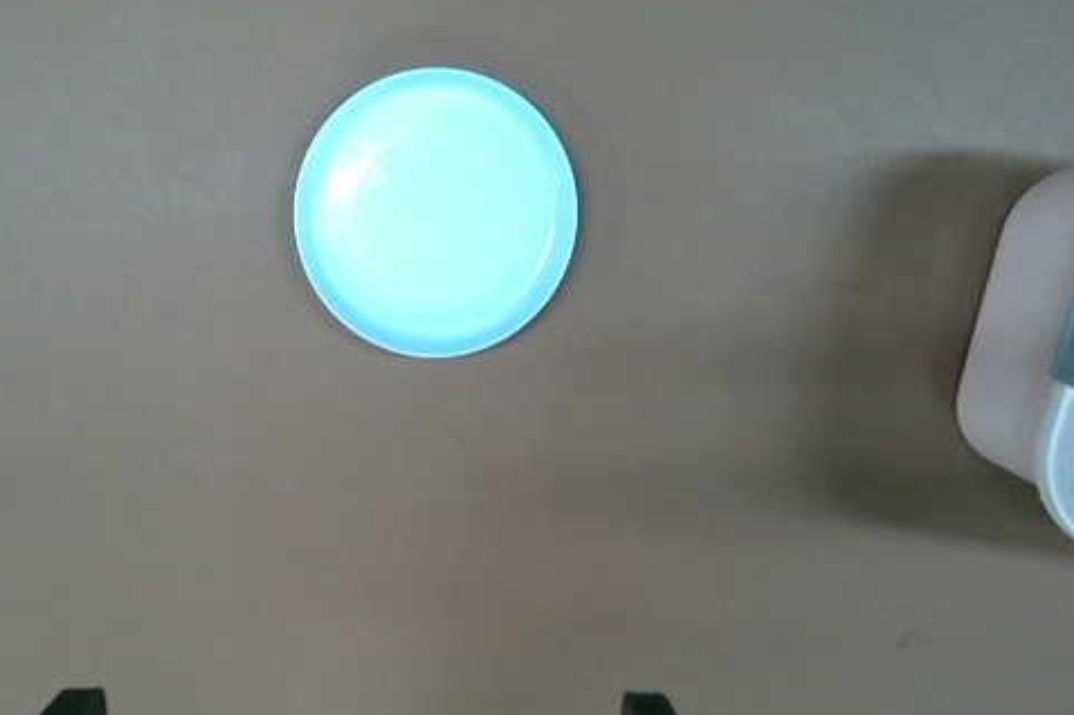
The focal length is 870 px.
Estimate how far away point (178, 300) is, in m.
0.604
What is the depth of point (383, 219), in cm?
57.9
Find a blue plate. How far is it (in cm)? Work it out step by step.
Position in the image: (439, 183)
Edge pixels: (435, 68), (435, 356)
Size in the image = 356 - 68 = 288 px
True size ≈ 18.5 cm
Distance = focal length × true size / size in the image = 870 × 18.5 / 288 = 55.9 cm
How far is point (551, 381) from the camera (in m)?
0.603
